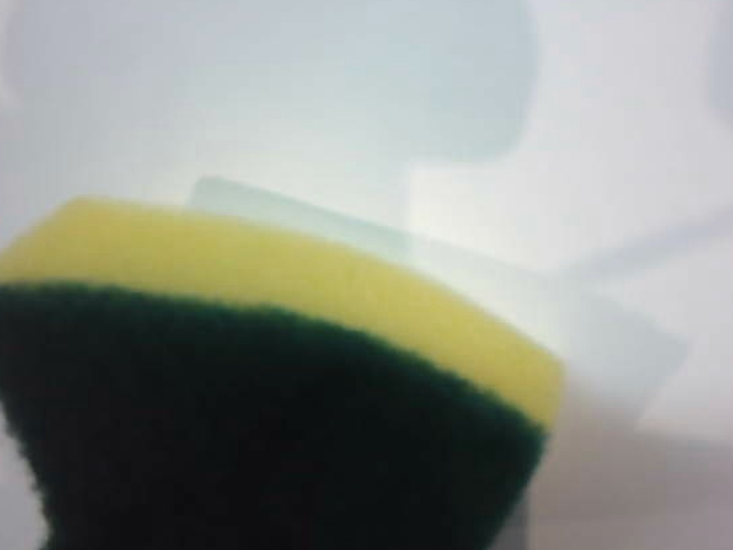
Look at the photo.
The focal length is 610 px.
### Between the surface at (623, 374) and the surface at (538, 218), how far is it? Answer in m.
0.025 metres

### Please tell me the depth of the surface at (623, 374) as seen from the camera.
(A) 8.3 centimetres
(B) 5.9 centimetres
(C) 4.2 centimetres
(A) 8.3 centimetres

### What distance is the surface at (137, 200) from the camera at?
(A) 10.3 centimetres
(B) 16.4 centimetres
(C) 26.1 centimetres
(A) 10.3 centimetres

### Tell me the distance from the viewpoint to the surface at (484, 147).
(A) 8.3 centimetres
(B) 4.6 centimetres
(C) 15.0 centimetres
(A) 8.3 centimetres

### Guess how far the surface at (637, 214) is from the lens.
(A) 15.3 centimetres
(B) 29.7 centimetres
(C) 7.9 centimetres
(C) 7.9 centimetres

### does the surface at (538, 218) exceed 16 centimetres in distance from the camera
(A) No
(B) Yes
(A) No

